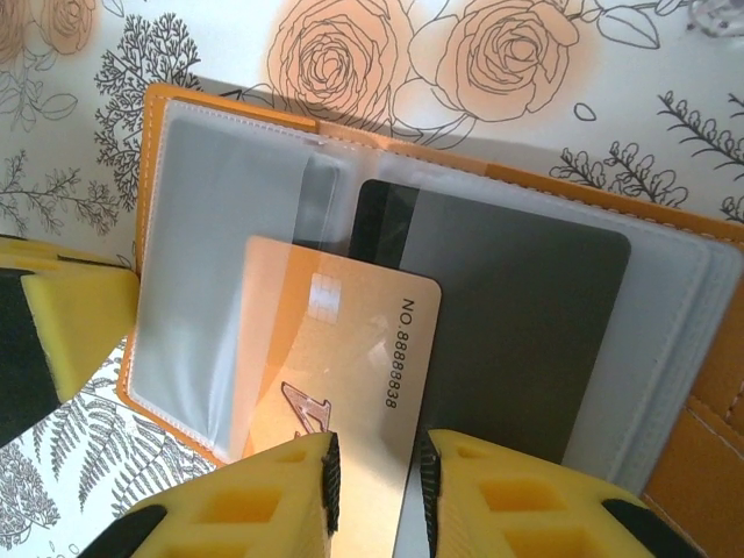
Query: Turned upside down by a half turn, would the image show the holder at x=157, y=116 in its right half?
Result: Yes.
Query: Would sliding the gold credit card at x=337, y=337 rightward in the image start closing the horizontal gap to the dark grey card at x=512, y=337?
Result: Yes.
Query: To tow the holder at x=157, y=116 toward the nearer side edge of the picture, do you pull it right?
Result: No.
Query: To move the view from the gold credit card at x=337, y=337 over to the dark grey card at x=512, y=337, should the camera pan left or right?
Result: Right.
